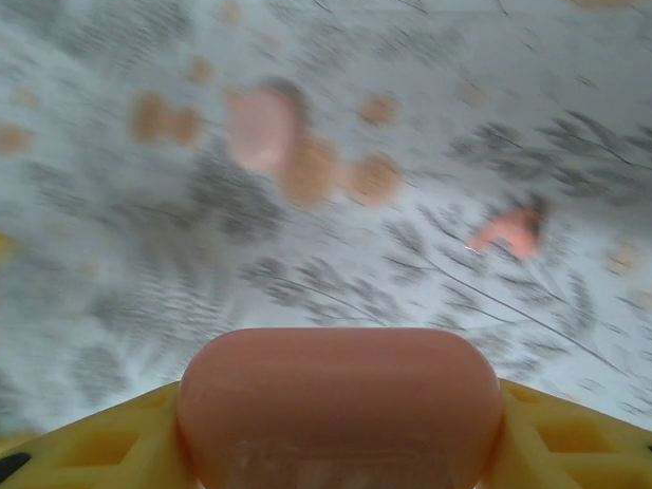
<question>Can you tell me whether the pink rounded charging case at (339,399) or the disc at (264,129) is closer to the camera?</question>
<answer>The nearer to the camera, of the pink rounded charging case at (339,399) and the disc at (264,129), is the pink rounded charging case.</answer>
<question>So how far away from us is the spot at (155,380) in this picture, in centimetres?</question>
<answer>The camera is separated from the spot at (155,380) by 29 centimetres.</answer>
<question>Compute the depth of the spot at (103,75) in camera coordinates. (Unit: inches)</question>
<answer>The spot at (103,75) lies at roughly 13 inches from the camera.</answer>
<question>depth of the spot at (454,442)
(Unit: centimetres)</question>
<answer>The distance from the camera to the spot at (454,442) is 7 centimetres.</answer>
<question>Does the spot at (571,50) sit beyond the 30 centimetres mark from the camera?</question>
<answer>No</answer>
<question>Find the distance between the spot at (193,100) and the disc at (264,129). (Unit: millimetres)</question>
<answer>The 3D distance between the spot at (193,100) and the disc at (264,129) comes to 85 millimetres.</answer>
